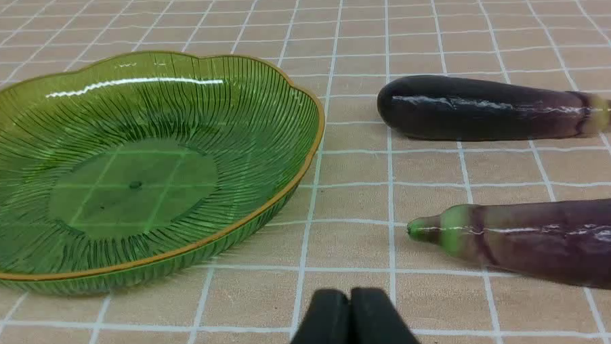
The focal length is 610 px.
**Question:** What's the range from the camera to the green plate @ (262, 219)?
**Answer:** about 32.8 centimeters

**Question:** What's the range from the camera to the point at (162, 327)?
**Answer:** about 30.8 centimeters

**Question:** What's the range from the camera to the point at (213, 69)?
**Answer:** about 46.3 centimeters

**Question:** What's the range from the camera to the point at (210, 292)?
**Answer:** about 32.4 centimeters

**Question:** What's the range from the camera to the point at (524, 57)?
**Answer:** about 53.3 centimeters

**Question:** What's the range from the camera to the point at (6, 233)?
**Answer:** about 37.6 centimeters

